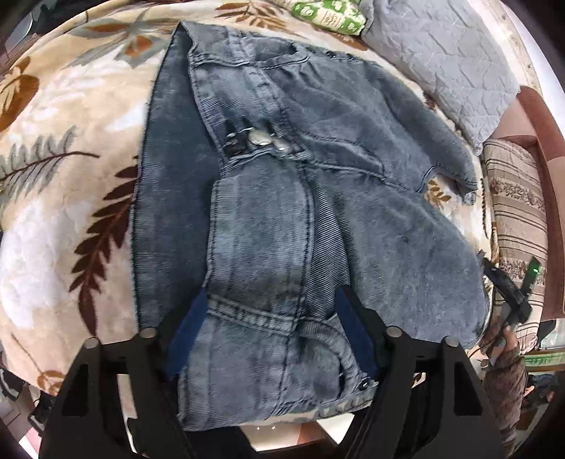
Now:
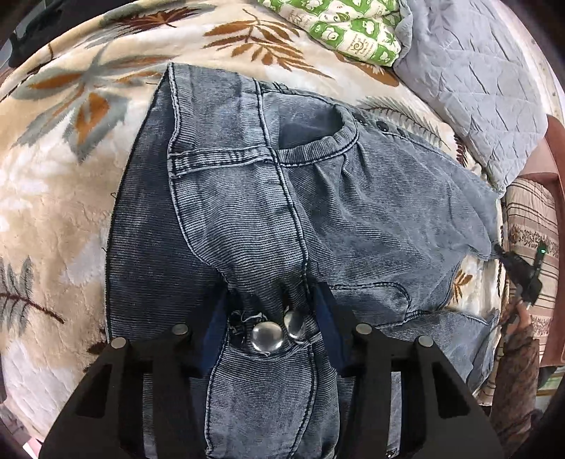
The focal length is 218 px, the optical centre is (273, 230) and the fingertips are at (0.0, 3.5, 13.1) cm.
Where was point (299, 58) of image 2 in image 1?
[283, 26]
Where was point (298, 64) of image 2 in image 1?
[283, 29]
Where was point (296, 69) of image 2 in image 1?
[282, 32]
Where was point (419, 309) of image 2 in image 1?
[397, 180]
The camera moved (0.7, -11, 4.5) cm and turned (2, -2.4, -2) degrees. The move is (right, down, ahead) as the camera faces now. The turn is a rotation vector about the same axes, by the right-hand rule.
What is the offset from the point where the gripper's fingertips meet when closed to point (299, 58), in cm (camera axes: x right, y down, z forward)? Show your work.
In image 1: (283, 26)
Lens distortion: too large to triangulate
Depth ≈ 18.3 cm
Right of the camera ≈ 2.8 cm
Down from the camera ≈ -19.0 cm
Offset = (right, down, depth) - fingertips = (2.8, -19.0, 18.3) - (0.0, 3.5, 13.1) = (2.8, -22.5, 5.2) cm
Between the fingers? no
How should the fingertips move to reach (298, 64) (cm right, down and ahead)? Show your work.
In image 1: (283, 29)
Lens distortion: too large to triangulate
Depth ≈ 18.0 cm
Right of the camera ≈ 2.7 cm
Down from the camera ≈ -17.6 cm
Offset = (right, down, depth) - fingertips = (2.7, -17.6, 18.0) - (0.0, 3.5, 13.1) = (2.7, -21.1, 4.9) cm
Between the fingers? no
